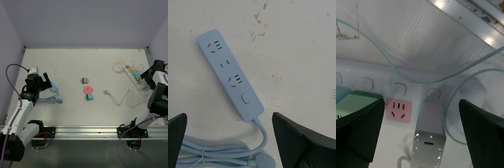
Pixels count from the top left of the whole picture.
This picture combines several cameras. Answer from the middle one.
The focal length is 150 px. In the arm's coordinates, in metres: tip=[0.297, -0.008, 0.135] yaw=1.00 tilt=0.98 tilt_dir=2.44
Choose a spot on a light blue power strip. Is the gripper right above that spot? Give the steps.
Light blue power strip: at (230, 75)
Going straight down, the gripper lands at: (220, 112)
Error right in the image ≈ 0.015 m
Error up in the image ≈ 0.064 m
Image right, in the arm's axes = (cos(yaw), sin(yaw)) = (cos(1.00), sin(1.00)) = (0.540, 0.841)
Image up, in the arm's axes = (-sin(yaw), cos(yaw)) = (-0.841, 0.540)
Move = error right × image right + error up × image up = 0.015 × (0.540, 0.841) + 0.064 × (-0.841, 0.540) = (-0.046, 0.047) m
Target = tip + move = (0.297, -0.008) + (-0.046, 0.047) = (0.251, 0.039) m
Length of the move = √((-0.046)² + 0.047²) = 0.066 m
Lined up (within 0.02 m)? 0.066 ≥ 0.02, so no
